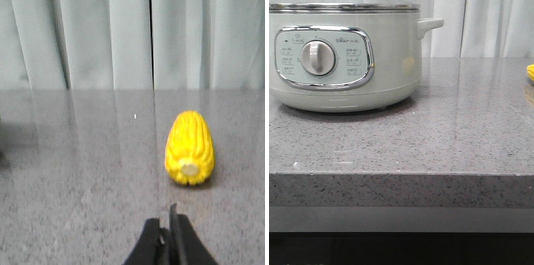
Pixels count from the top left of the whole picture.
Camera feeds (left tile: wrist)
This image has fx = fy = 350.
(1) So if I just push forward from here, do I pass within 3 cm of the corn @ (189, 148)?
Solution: no
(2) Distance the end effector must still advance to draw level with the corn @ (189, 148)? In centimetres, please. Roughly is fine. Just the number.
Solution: 22
